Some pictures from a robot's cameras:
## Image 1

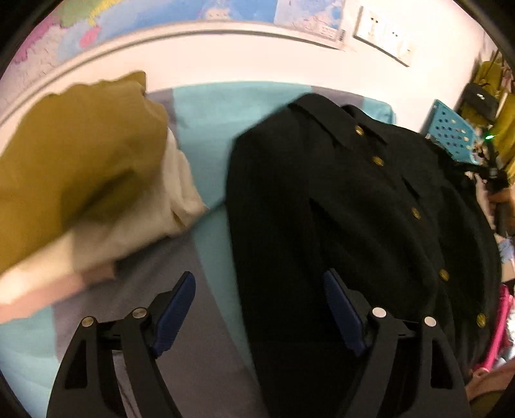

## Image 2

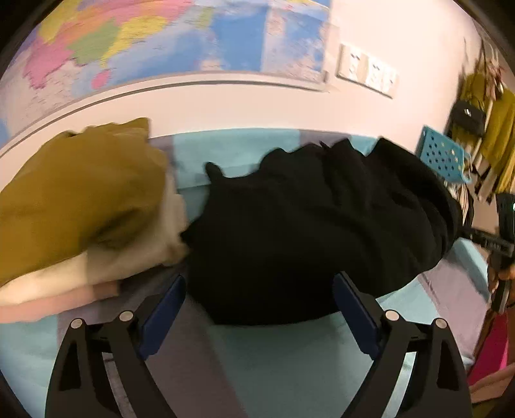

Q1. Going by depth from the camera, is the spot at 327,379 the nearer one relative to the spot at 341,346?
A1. Yes.

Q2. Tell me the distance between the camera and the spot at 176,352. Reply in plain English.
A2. The spot at 176,352 has a depth from the camera of 12.2 centimeters.

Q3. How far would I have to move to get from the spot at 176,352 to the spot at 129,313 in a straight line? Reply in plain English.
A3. The distance of the spot at 176,352 from the spot at 129,313 is about 9.0 centimeters.

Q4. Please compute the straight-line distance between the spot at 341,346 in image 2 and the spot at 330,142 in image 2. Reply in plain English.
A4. A string stretched from the spot at 341,346 in image 2 to the spot at 330,142 in image 2 would measure 44.4 centimeters.

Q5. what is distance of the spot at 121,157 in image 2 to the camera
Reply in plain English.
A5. The spot at 121,157 in image 2 lies at roughly 13.8 centimeters from the camera.

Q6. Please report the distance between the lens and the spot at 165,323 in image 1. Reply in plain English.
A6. Measured from the camera, the spot at 165,323 in image 1 is 6.6 centimeters away.

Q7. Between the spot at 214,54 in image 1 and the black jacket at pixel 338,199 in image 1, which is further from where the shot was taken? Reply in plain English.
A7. Ranking the black jacket at pixel 338,199 in image 1 and the spot at 214,54 in image 1 by depth, the farther comes out as the spot at 214,54 in image 1.

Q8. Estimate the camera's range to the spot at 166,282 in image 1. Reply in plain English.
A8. The z-distance from the camera to the spot at 166,282 in image 1 is 12.8 centimeters.

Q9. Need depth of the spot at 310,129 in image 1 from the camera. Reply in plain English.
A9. The spot at 310,129 in image 1 sits 23.5 centimeters from the camera.

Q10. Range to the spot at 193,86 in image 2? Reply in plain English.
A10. The distance from the camera to the spot at 193,86 in image 2 comes out to 26.7 centimeters.

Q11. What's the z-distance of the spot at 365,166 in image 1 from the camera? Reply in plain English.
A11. Measured from the camera, the spot at 365,166 in image 1 is 23.0 centimeters away.

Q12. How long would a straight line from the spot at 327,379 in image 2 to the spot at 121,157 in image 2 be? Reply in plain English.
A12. The spot at 121,157 in image 2 lies at a distance from the spot at 327,379 in image 2 of about 26.1 centimeters.

